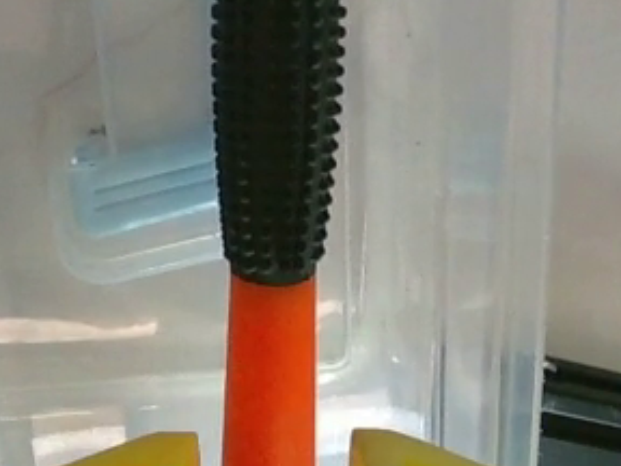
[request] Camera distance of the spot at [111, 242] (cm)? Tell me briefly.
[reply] The depth is 21.2 cm.
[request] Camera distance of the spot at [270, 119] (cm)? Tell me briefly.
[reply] The depth is 8.6 cm.
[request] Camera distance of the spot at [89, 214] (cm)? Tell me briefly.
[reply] The depth is 20.9 cm.
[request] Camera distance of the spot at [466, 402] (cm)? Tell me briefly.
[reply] The depth is 24.7 cm.
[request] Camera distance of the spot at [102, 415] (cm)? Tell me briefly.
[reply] The depth is 23.3 cm.
